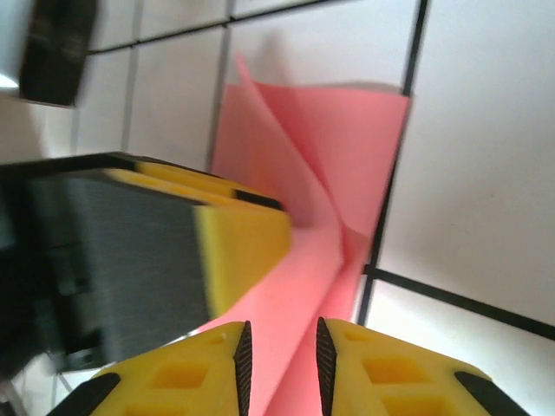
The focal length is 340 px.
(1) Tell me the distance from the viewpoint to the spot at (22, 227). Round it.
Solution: 0.09 metres.
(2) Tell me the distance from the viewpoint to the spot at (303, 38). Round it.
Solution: 0.14 metres.
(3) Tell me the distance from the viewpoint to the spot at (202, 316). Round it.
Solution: 0.10 metres.
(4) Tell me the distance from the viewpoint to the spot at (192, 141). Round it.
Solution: 0.19 metres.
